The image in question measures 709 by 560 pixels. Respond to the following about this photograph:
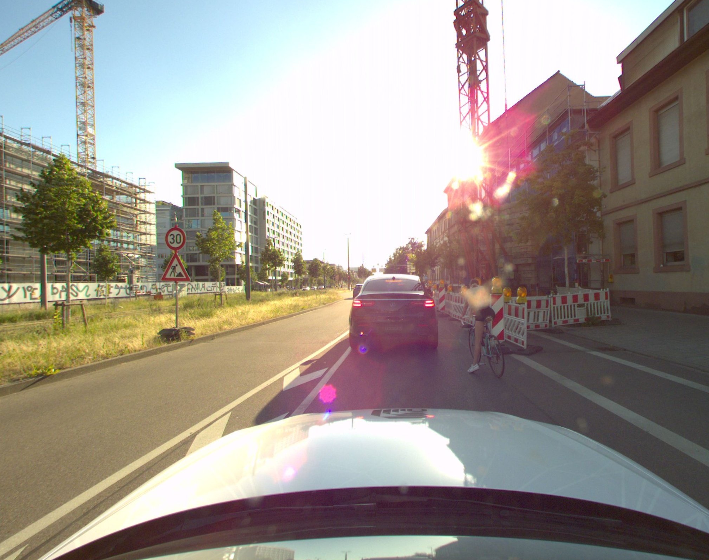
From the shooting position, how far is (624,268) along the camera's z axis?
13.1 meters

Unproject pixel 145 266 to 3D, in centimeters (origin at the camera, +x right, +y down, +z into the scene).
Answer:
(-3770, -239, 6783)

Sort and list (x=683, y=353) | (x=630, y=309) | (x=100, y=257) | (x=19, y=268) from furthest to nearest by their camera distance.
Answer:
(x=19, y=268)
(x=100, y=257)
(x=630, y=309)
(x=683, y=353)

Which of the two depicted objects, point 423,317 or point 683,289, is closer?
point 423,317

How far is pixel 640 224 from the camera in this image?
12.1m

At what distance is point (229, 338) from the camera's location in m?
10.0

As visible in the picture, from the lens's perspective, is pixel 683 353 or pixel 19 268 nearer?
pixel 683 353

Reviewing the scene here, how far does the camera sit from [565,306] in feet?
35.0

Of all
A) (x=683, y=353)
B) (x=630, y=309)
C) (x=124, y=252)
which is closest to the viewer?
(x=683, y=353)

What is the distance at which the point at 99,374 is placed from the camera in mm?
6437

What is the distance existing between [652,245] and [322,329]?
12.5 m

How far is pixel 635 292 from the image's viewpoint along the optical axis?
12498mm

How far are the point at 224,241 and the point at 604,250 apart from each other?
69.4 feet

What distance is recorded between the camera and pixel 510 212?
15922mm

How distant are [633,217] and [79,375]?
17433mm

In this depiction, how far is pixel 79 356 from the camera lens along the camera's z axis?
23.9 feet

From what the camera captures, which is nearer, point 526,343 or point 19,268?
point 526,343

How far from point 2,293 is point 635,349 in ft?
172

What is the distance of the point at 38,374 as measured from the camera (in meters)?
5.96

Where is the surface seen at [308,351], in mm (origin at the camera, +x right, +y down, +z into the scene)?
(-968, 1573, 7759)

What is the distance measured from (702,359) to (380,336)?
6039 mm

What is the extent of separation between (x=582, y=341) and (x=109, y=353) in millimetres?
10466

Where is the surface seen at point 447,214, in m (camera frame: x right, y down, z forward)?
(14.43, -9.93, 51.08)
